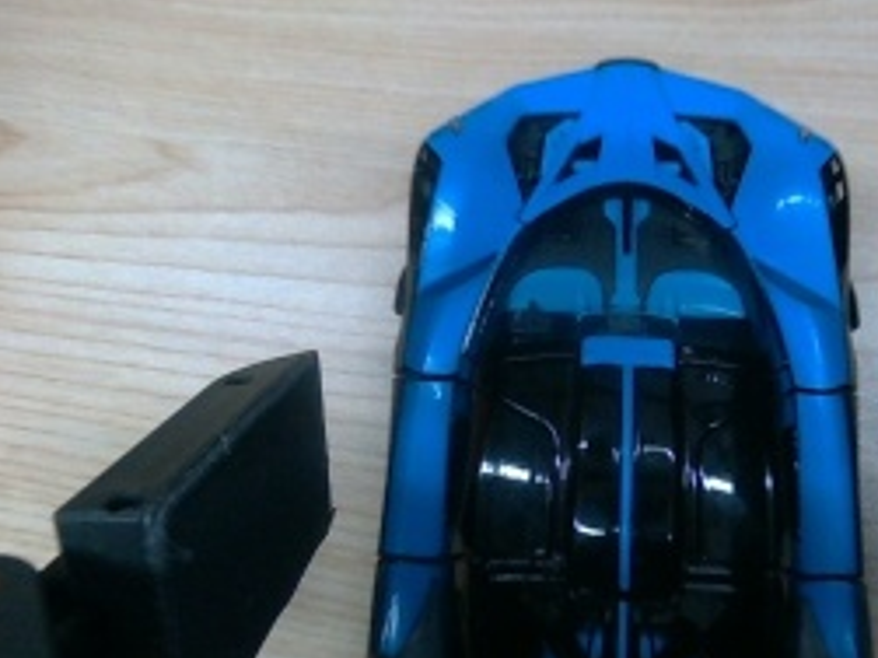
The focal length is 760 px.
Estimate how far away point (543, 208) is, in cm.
9.4
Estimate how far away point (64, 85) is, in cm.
15.5
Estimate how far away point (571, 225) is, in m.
0.09
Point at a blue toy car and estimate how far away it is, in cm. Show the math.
Location: (617, 631)
Edges: (393, 420), (851, 420)
Span in the image = 851 - 393 = 458 px
Physical span ≈ 5.2 cm
Depth = focal length * physical span / span in the image = 760 * 5.2 / 458 = 8.6 cm
